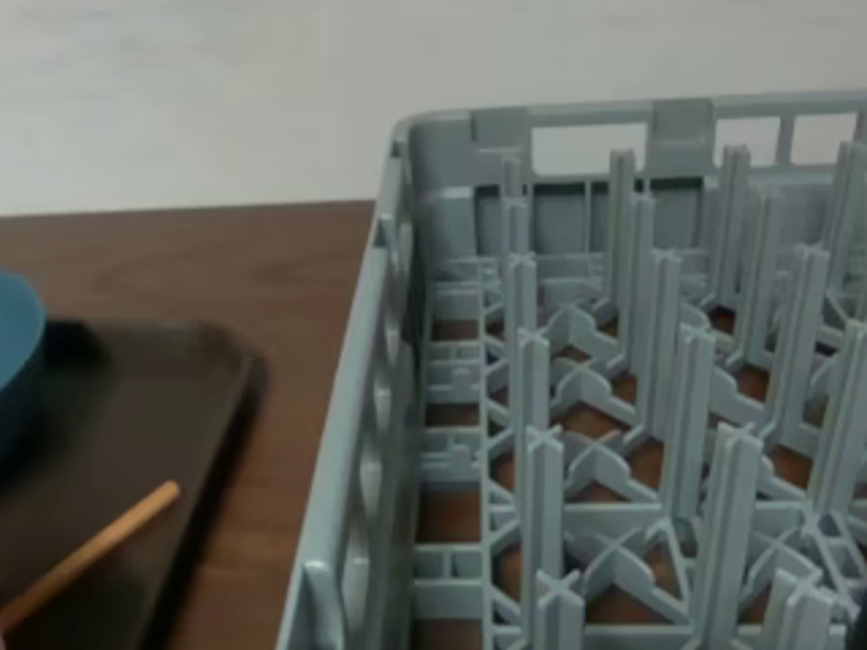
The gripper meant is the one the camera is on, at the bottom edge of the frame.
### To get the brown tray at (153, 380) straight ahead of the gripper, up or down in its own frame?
Down.

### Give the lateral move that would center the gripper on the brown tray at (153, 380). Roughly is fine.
Left by 13cm.

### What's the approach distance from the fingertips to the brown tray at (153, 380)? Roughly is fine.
32cm.

